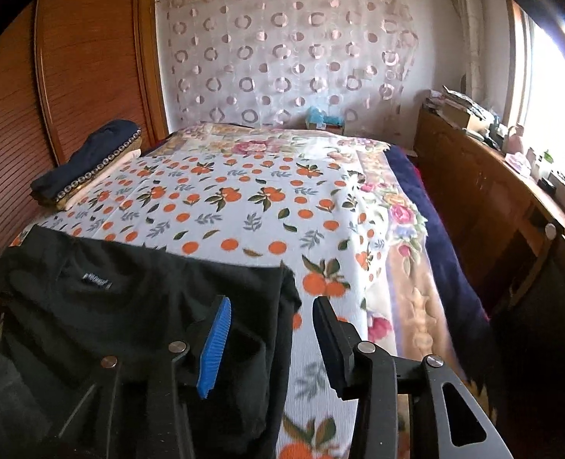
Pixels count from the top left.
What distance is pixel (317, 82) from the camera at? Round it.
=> 1.7 m.
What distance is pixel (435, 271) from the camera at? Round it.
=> 0.5 m.
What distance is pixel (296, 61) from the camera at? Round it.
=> 1.6 m.
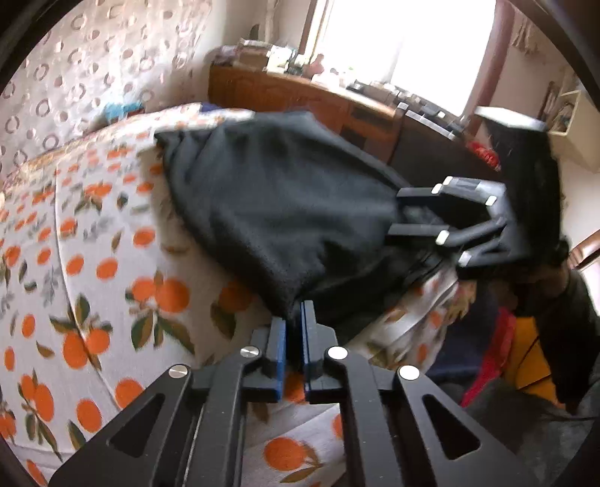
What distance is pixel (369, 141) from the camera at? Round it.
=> 1.2 m.
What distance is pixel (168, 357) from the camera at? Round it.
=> 0.1 m.
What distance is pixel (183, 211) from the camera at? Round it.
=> 0.2 m.
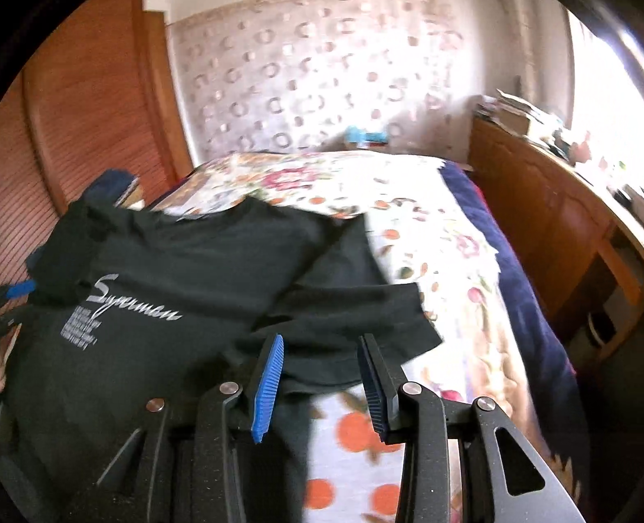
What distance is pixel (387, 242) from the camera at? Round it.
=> 0.3 m.
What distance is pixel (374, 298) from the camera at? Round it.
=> 0.2 m.
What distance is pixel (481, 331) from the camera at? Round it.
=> 0.4 m.
